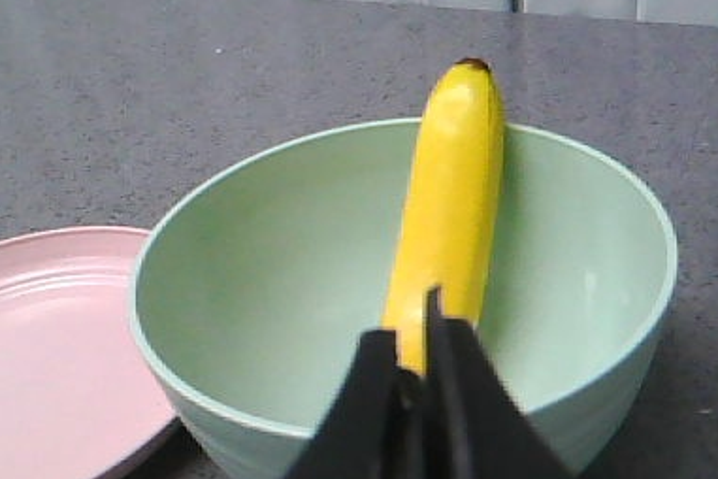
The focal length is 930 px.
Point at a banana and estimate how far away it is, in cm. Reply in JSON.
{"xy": [445, 206], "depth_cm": 38.0}
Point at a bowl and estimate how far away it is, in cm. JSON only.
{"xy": [277, 259], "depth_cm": 41.6}
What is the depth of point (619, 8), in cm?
78.6
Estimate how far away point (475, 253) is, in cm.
38.0
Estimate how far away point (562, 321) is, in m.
0.398
